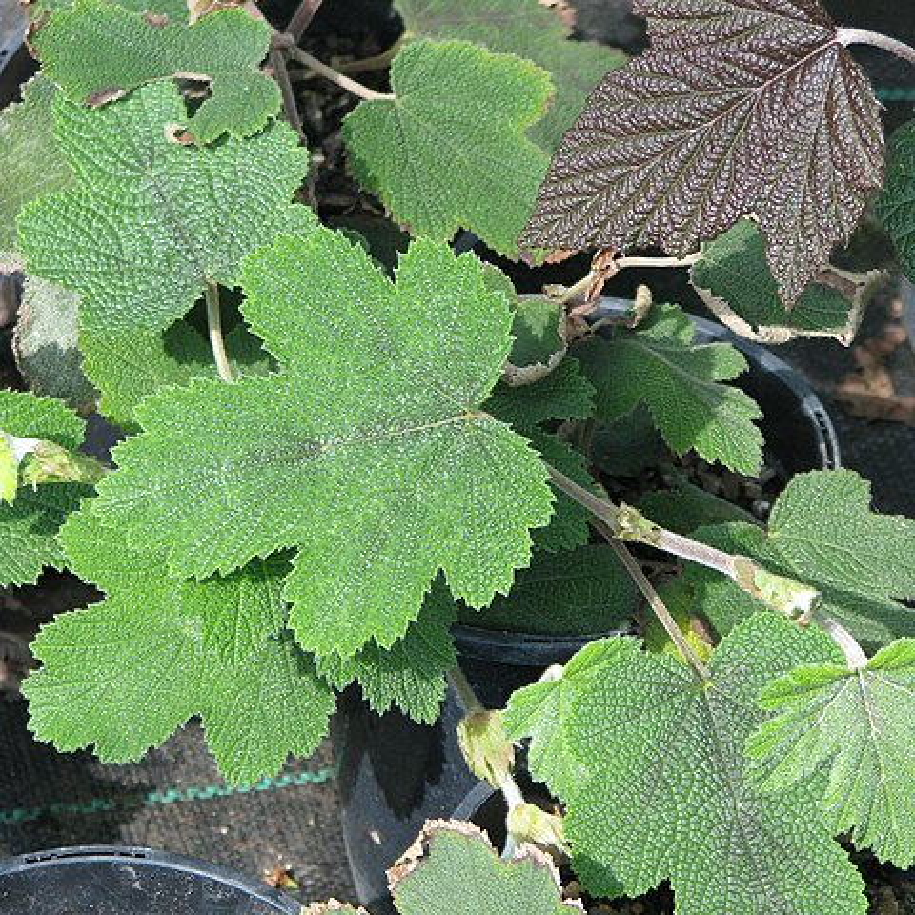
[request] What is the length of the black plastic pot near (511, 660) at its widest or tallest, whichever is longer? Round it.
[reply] 24 centimetres or so.
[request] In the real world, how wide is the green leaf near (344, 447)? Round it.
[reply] The green leaf near (344, 447): about 12 centimetres.
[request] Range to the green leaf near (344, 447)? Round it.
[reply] Close to 64 centimetres.
